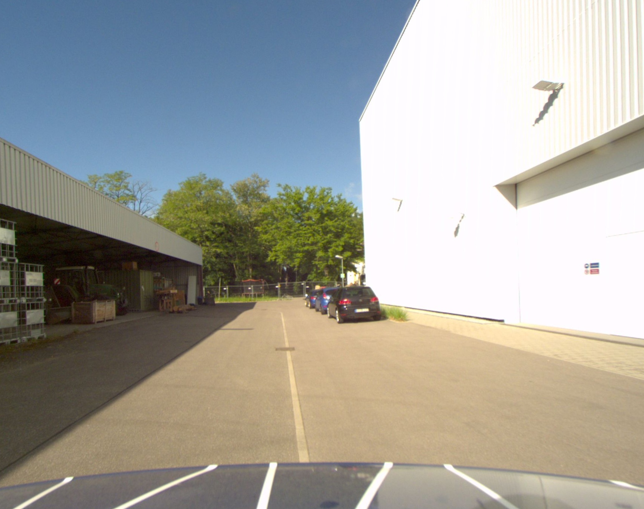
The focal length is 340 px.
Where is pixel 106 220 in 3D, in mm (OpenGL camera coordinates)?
(-9328, 1512, -13754)

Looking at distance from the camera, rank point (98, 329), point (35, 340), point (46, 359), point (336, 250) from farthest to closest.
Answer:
point (336, 250)
point (98, 329)
point (35, 340)
point (46, 359)

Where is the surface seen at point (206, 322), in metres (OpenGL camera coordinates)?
(-5.72, -3.29, -15.81)

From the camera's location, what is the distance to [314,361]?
7.65 m

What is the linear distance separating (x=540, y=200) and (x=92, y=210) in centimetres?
1539

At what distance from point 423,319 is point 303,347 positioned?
6856 millimetres

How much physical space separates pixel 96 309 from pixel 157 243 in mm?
6847

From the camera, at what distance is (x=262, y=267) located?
5404 cm

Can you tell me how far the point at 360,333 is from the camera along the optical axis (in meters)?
11.5

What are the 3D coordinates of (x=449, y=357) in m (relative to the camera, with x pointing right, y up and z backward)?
(2.66, -2.21, -7.55)

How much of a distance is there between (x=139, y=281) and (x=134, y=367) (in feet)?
55.4

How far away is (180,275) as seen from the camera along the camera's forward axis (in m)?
31.9

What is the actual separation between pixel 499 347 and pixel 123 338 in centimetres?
1113

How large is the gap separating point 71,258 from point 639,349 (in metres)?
34.3

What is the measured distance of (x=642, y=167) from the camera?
825cm

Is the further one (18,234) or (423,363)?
(18,234)

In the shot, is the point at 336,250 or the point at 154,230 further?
the point at 336,250

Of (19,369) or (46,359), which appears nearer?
(19,369)

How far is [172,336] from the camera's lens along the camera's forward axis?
10907 millimetres

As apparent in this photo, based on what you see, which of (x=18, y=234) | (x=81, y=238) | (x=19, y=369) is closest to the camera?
(x=19, y=369)

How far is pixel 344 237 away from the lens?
41867 mm

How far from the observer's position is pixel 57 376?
5.74 meters

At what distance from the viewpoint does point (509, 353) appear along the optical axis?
769 centimetres
